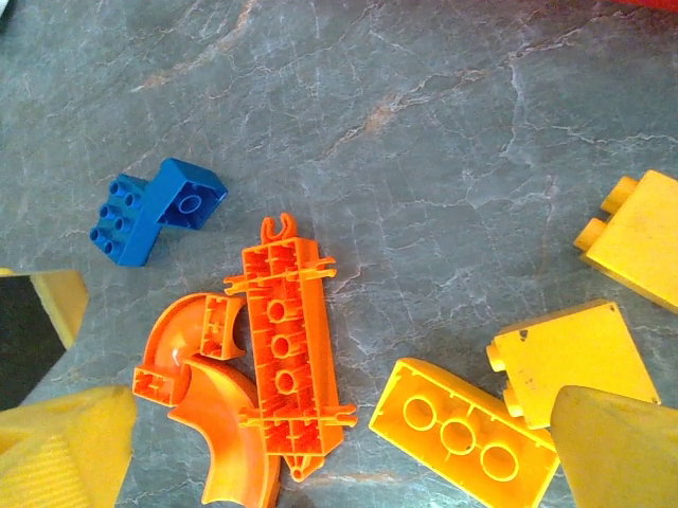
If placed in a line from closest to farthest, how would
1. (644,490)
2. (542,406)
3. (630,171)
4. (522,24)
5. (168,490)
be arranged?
1. (644,490)
2. (542,406)
3. (630,171)
4. (522,24)
5. (168,490)

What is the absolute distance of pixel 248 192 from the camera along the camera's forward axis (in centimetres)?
23.1

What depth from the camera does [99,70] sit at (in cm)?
29.8

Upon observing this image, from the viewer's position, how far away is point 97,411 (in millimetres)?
80

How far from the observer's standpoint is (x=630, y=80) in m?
0.16

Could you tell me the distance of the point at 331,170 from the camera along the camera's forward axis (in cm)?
20.9

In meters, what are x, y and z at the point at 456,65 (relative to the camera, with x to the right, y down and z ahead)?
(0.051, -0.083, 0.185)

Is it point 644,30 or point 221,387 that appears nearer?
point 644,30

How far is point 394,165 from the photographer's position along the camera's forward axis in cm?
19.5

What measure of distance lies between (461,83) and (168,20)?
0.20 meters

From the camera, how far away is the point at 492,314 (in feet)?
0.56

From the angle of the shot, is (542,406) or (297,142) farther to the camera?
(297,142)

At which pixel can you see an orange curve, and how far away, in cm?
(207, 413), 21.5 cm

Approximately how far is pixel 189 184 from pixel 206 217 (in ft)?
0.08

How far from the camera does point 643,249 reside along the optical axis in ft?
0.41

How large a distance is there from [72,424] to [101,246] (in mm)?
208

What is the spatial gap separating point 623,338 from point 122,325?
0.27m

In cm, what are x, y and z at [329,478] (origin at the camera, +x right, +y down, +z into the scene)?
(-0.6, 11.0, 19.8)
